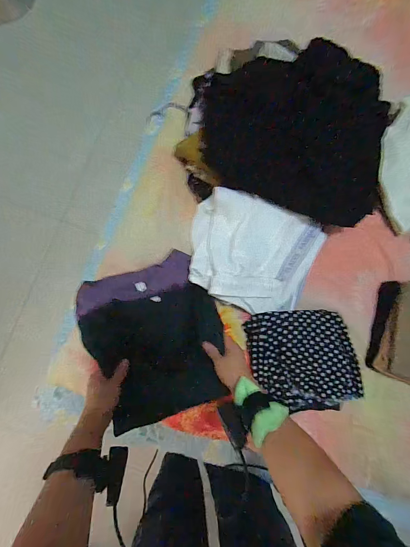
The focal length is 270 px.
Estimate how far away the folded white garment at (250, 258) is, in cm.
58.3
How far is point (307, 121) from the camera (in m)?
0.519
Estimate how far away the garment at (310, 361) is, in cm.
60.5
